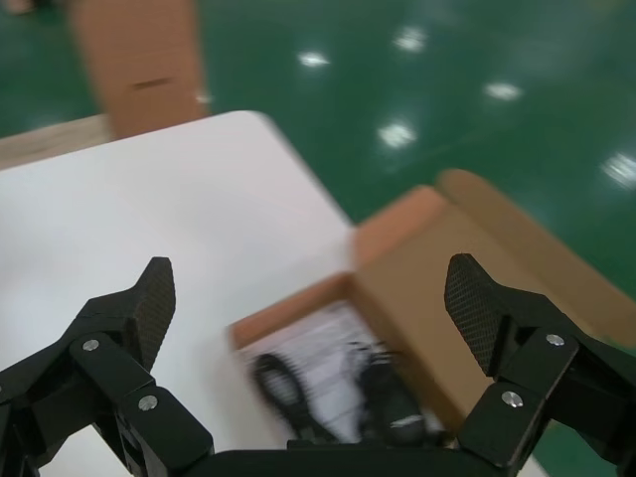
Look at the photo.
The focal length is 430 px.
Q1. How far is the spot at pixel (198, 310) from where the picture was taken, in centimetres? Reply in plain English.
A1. I'd estimate 57.9 centimetres.

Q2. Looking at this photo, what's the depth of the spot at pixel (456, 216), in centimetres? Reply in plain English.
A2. The spot at pixel (456, 216) sits about 59.0 centimetres away.

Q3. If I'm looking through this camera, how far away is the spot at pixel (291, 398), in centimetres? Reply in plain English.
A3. 48.8 centimetres.

